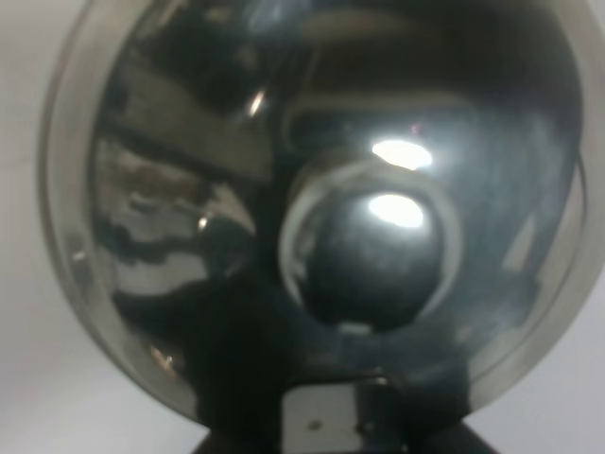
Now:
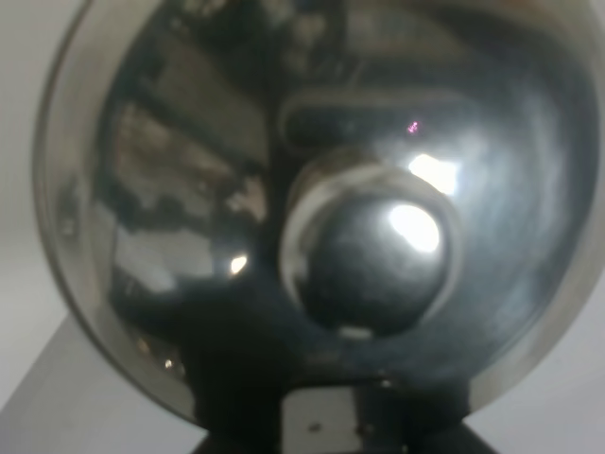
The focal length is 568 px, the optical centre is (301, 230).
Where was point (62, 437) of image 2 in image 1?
out of view
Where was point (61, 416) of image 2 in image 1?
out of view
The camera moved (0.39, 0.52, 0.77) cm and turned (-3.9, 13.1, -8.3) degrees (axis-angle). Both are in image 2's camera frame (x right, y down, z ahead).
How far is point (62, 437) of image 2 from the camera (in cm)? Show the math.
Same point in image 1: out of view, so can't triangulate
Depth by eye ≈ 33.6 cm
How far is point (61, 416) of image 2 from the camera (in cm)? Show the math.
Same point in image 1: out of view, so can't triangulate
Depth by eye ≈ 33.5 cm
